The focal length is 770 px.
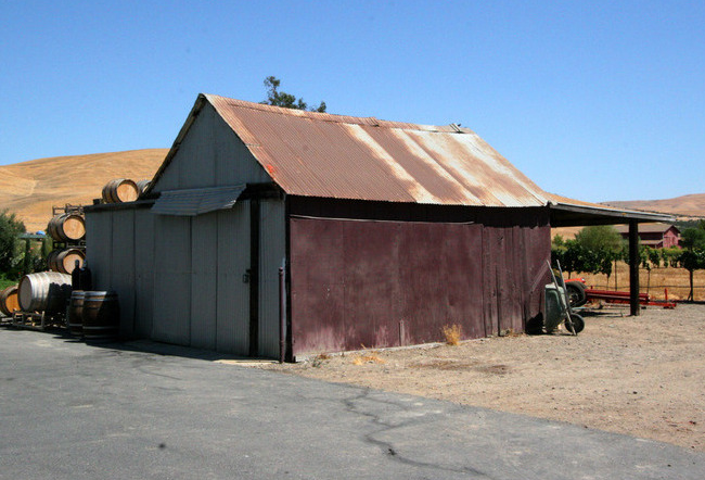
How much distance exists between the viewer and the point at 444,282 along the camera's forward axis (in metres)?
16.9

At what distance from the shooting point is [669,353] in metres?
15.3

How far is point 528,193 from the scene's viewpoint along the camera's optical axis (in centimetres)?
1963

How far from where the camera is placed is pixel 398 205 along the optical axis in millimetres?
16059

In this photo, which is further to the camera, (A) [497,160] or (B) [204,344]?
(A) [497,160]

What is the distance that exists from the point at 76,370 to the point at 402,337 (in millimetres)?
6515

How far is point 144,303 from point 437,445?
1153cm

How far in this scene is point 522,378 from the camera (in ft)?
40.5

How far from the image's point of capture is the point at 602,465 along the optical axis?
7.17 m

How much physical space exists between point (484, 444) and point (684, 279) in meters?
41.4

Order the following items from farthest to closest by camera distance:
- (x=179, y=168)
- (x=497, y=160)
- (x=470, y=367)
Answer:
(x=497, y=160) → (x=179, y=168) → (x=470, y=367)

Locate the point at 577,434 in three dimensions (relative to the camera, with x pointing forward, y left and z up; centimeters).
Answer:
(841, -241, -208)

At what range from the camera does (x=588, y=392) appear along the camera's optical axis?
11037 mm

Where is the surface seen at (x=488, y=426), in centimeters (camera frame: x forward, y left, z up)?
(877, -153, -209)

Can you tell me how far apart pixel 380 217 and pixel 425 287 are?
6.34 feet

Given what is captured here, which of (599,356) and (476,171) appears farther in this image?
(476,171)

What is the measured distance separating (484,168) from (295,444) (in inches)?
534

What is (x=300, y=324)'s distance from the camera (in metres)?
14.1

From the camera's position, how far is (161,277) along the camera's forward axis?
1717cm

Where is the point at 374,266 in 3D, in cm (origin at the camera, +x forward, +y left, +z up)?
(1549, -44, -53)

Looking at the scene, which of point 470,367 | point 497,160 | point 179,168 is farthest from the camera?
point 497,160

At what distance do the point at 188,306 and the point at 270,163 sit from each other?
3825mm
